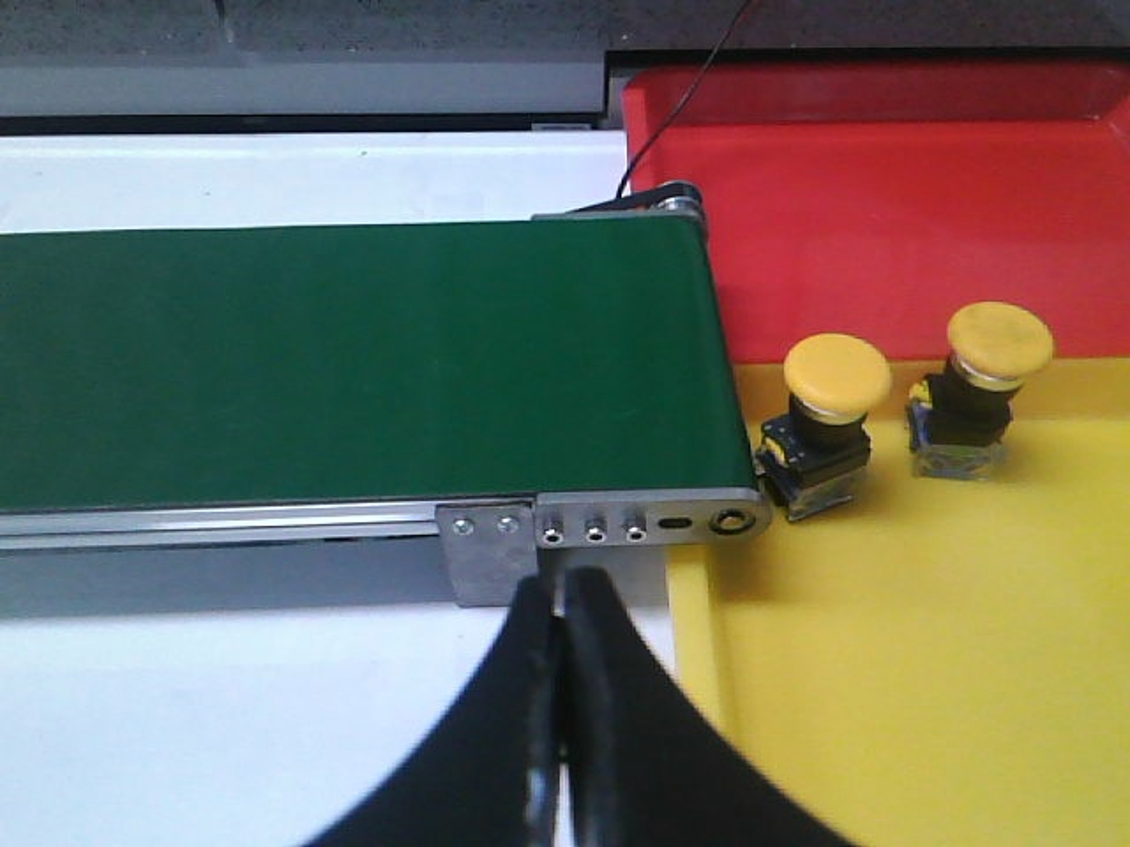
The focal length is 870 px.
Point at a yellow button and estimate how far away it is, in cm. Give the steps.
Position in the image: (837, 374)
Opposite edges: (784, 375), (890, 375)
Apparent span = 890 - 784 = 106 px
Actual span ≈ 3.7 cm
Distance from the camera = focal length · actual span / apparent span = 870 · 3.7 / 106 = 30.4 cm
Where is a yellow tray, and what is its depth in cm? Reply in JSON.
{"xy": [911, 652], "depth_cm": 32.5}
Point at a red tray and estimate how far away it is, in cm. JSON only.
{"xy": [885, 194], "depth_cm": 50.9}
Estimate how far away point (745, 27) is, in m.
0.503
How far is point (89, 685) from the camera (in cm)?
32.5
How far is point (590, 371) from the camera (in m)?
0.329
